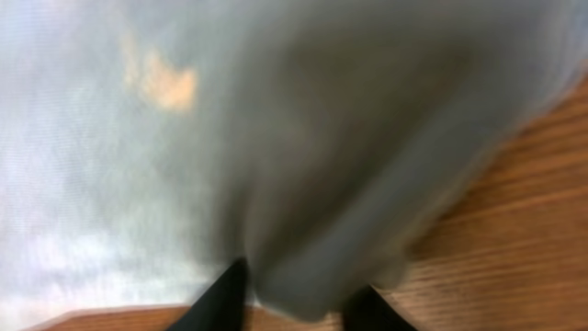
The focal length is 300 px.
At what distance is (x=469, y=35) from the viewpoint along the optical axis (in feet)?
0.206

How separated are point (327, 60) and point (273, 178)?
0.110ft

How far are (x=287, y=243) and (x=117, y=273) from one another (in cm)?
6.8

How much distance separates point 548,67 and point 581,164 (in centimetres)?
2.7

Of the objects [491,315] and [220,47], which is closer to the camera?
[220,47]

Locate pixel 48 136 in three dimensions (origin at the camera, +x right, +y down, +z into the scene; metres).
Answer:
(-0.075, -0.008, 0.091)

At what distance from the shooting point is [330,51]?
2.67 inches

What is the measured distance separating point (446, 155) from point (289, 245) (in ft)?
0.157

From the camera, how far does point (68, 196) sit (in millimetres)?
98

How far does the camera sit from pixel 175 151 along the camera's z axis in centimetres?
8.4

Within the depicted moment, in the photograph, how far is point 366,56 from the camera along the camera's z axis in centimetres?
6.7

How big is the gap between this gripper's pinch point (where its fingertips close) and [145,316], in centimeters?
6.5

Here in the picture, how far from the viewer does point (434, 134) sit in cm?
7.1

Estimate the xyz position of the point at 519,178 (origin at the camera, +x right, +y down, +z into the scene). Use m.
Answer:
(0.058, 0.004, 0.075)

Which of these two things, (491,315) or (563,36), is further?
(491,315)

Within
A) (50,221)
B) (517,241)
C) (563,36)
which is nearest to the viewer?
(563,36)

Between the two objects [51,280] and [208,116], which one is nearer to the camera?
[208,116]

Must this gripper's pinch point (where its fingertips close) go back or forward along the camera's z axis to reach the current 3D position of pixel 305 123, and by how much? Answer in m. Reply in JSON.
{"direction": "back", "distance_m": 0.020}

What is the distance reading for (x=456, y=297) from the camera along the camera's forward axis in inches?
3.63

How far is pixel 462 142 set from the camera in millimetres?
71

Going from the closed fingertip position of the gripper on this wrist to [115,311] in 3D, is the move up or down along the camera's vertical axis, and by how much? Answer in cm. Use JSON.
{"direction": "down", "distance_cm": 2.3}

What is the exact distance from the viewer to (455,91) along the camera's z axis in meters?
0.067

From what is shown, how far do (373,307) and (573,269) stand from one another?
65 millimetres

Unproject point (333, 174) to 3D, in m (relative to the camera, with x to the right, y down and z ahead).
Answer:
(0.011, 0.003, 0.079)

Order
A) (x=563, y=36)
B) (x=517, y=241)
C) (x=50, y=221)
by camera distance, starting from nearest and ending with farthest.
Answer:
(x=563, y=36) < (x=517, y=241) < (x=50, y=221)

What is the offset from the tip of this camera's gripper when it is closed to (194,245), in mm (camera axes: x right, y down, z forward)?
(-31, -8, 2)

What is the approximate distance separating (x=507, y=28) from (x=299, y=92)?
46 millimetres
